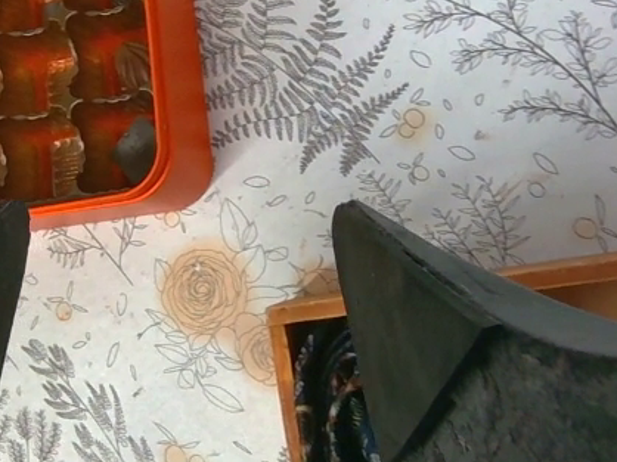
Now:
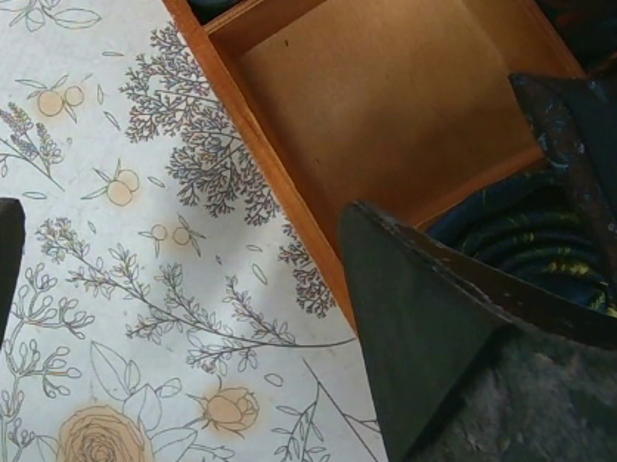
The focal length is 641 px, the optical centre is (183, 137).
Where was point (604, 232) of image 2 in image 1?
moved
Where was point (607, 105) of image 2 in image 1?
out of view
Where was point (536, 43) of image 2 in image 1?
out of view
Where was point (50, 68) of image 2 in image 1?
[185, 429]
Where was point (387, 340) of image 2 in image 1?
on the gripper
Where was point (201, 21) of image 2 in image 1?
out of view
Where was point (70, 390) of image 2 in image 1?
out of view
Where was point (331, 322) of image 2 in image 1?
out of view
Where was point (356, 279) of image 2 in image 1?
on the gripper
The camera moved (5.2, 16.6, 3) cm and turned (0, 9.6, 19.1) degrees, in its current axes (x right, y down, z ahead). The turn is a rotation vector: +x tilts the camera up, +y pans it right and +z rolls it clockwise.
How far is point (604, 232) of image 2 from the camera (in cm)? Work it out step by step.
Match in image 1: it moved, so can't triangulate
Depth ≈ 12.8 cm
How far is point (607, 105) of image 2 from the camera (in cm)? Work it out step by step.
Match in image 1: out of view, so can't triangulate
Depth ≈ 15.0 cm
